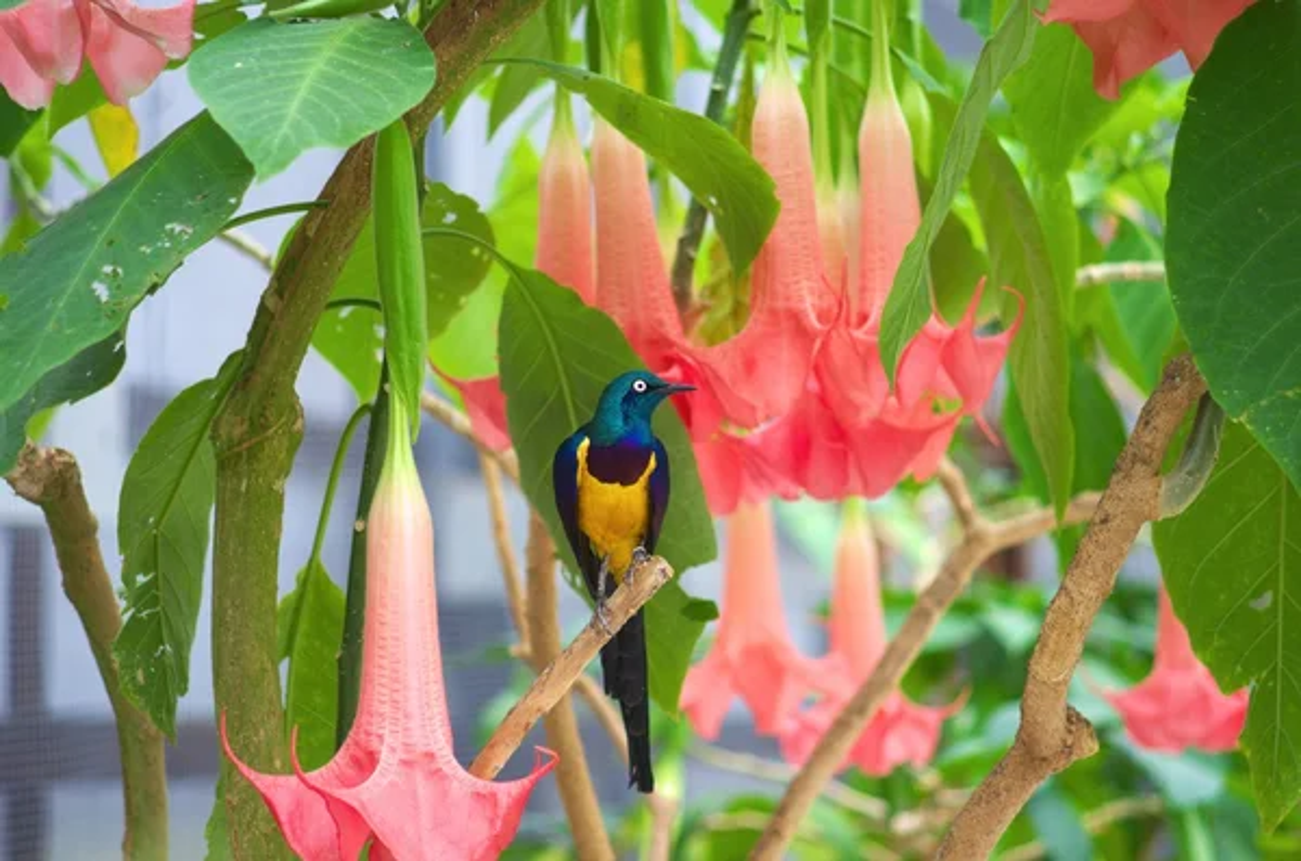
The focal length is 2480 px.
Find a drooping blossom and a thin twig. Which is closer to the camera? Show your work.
Drooping blossom: at (857, 664), depth ~ 244.2 cm
Thin twig: at (907, 649), depth ~ 205.1 cm
Depths: 205.1 < 244.2
Closer to the camera: thin twig
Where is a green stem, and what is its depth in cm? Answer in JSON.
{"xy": [358, 560], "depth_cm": 144.0}
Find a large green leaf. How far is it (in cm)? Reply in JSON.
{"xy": [567, 400], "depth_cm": 165.6}
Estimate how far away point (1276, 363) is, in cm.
133.0
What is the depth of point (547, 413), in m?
1.67
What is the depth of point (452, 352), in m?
2.08
